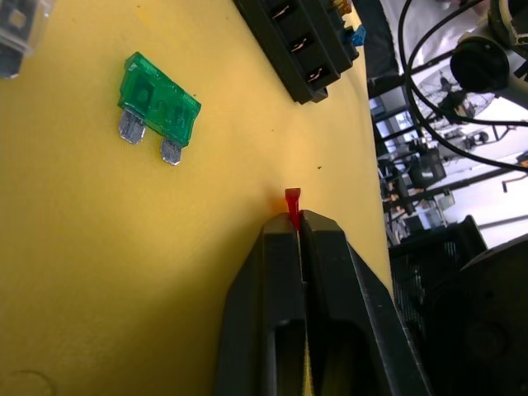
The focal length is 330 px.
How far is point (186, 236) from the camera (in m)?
0.07
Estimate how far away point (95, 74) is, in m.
0.07
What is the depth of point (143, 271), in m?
0.06
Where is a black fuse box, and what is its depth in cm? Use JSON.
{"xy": [305, 40], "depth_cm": 13.7}
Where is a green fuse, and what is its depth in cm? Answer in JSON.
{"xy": [153, 102], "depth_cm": 7.6}
